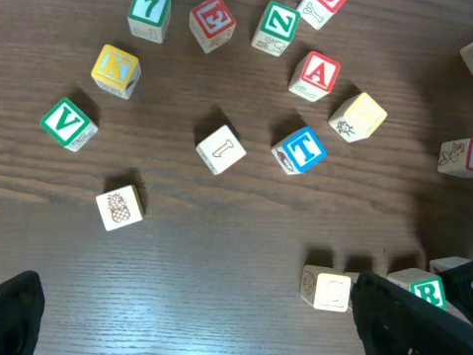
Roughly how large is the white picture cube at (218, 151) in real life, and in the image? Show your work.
Physical span ≈ 3.2 cm
Edges: (205, 161), (236, 139)
Span in the image = √((236 - 205)² + (161 - 139)²) = 38 px
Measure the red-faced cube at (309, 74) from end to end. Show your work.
Physical span ≈ 3.5 cm
Edges: (296, 68), (333, 85)
Span in the image = √((333 - 296)² + (85 - 68)²) = 41 px
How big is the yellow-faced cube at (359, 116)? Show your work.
Physical span ≈ 4.0 cm
Edges: (341, 135), (374, 102)
Span in the image = √((374 - 341)² + (135 - 102)²) = 47 px
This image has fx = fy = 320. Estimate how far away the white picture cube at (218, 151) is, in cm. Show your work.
Depth = focal length × physical span / span in the image = 320 × 3.2 / 38 = 26.9 cm
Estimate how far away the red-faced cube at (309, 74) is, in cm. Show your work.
Depth = focal length × physical span / span in the image = 320 × 3.5 / 41 = 27.3 cm
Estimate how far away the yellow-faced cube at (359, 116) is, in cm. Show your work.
Depth = focal length × physical span / span in the image = 320 × 4.0 / 47 = 27.2 cm
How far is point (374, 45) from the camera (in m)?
0.315
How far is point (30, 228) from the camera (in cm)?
28.2
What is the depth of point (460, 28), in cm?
32.4
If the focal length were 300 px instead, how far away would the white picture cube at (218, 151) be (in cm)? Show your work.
Depth = focal length × physical span / span in the image = 300 × 3.2 / 38 = 25.3 cm
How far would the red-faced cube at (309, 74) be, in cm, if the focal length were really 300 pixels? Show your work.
Depth = focal length × physical span / span in the image = 300 × 3.5 / 41 = 25.6 cm
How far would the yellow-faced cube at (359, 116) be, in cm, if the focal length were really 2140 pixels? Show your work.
Depth = focal length × physical span / span in the image = 2140 × 4.0 / 47 = 182.1 cm
